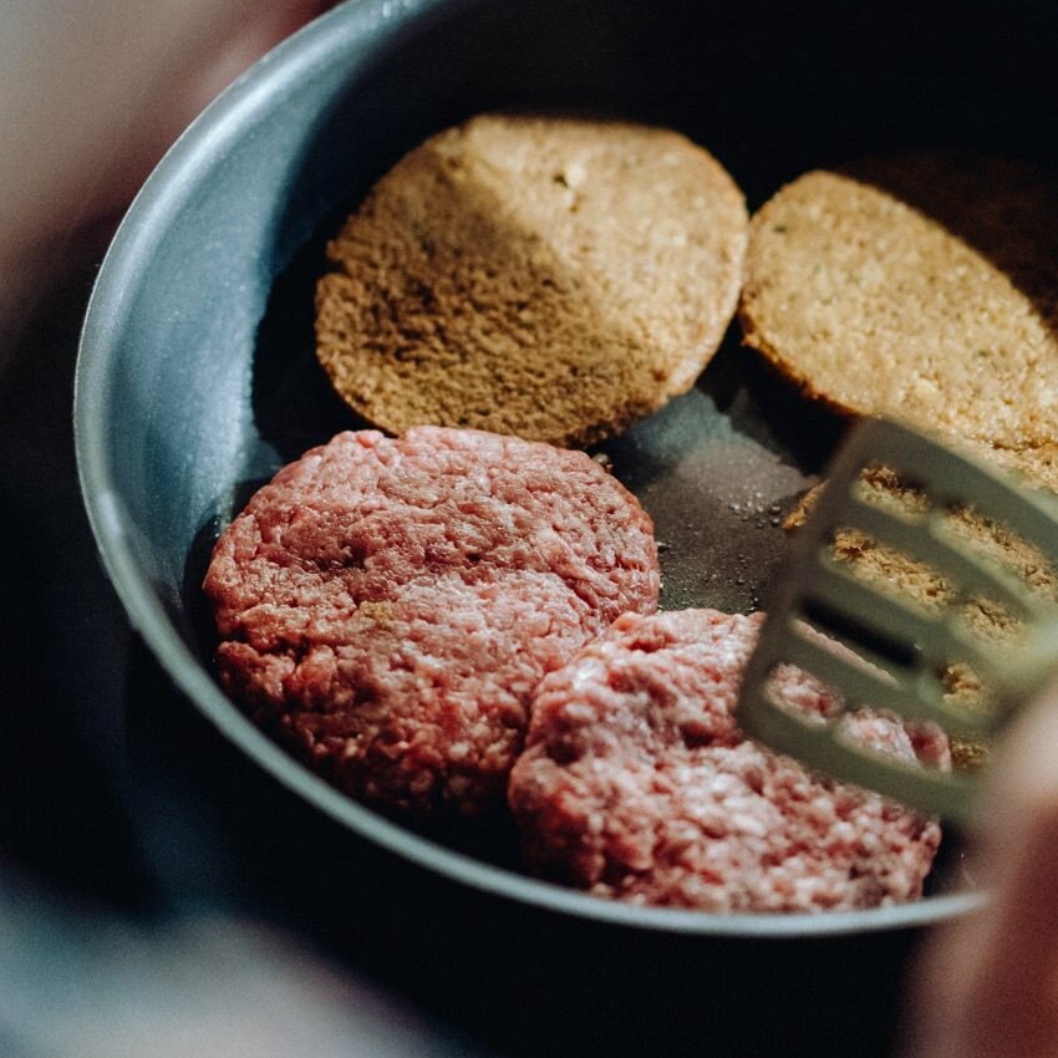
The distance between the lens and the ground meat patty at [418, 604] is 37.7 cm.
Measured from the camera, the spot at [86, 137] is 50.3 cm away.
Comparing the spot at [64, 1010] with the spot at [789, 301], the nearer to the camera is the spot at [64, 1010].
The spot at [214, 472] lies at roughly 41.8 cm from the camera.
Between the ground meat patty at [418, 604] and the spot at [64, 1010], the distance is 10.9 cm.
